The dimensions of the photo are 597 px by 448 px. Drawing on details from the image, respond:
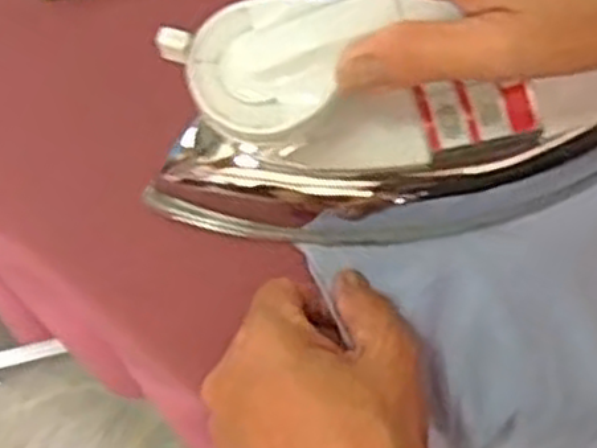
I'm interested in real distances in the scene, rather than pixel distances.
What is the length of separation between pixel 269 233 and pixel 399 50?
13.6 cm

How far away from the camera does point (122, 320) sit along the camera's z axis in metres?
0.427

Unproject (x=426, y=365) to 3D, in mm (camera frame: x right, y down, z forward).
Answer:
(54, 59, 402)

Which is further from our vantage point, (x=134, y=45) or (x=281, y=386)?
(x=134, y=45)

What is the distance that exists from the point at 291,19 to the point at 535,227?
0.154 metres

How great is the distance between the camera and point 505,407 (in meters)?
0.407

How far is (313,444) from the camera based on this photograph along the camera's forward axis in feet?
1.102

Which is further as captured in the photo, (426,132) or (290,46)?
(426,132)

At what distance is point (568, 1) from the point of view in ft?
0.951

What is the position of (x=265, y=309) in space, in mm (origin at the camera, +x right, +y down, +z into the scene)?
(-12, 32, 361)

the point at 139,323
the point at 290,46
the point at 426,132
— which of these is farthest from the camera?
the point at 139,323

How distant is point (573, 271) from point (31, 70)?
269mm

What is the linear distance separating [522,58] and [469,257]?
13.3cm

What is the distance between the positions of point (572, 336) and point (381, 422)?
110 mm

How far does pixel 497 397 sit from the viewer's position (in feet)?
1.327

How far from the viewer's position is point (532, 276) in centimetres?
40.8

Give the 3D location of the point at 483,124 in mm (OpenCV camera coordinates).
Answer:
(75, -40, 377)

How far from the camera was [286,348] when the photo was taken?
0.351 m

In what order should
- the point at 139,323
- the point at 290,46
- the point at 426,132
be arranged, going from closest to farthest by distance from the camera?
the point at 290,46
the point at 426,132
the point at 139,323

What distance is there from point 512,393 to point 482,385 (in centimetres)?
1.3

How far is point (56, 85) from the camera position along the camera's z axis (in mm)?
451

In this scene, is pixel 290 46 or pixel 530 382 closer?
pixel 290 46

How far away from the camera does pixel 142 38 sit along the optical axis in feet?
1.489
